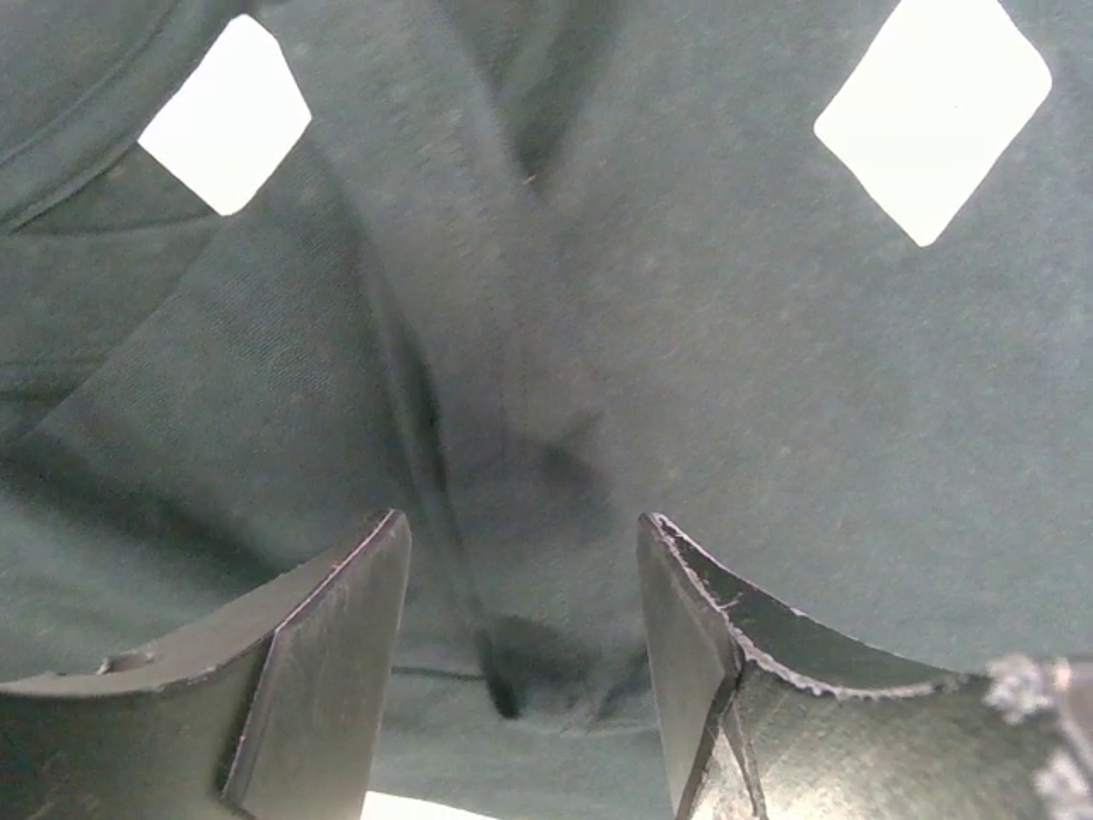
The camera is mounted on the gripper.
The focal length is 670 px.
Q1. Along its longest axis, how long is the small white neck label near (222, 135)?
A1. Roughly 3.1 centimetres.

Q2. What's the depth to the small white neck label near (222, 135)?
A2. Around 12.8 centimetres.

